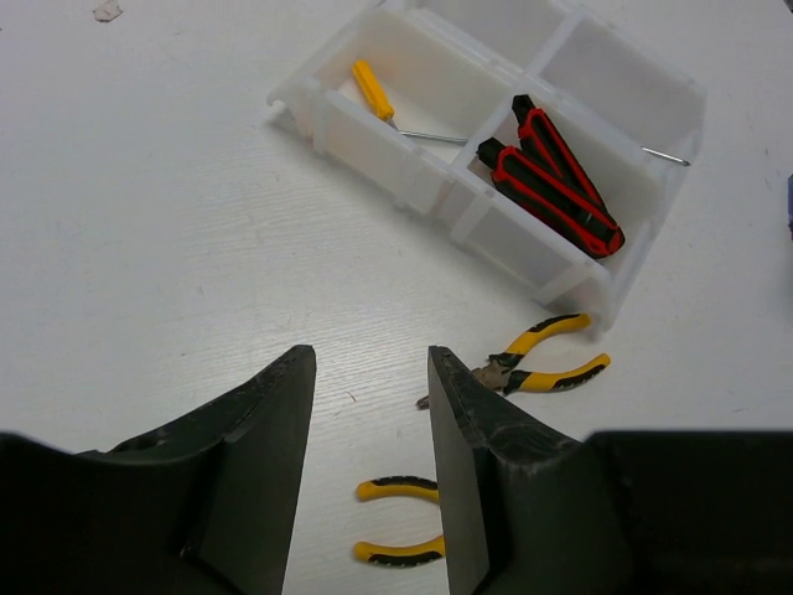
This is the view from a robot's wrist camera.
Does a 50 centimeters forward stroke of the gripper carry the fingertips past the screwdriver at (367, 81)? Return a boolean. True
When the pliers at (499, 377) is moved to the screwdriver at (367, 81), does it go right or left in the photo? Left.
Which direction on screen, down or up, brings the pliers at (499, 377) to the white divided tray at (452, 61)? Up.
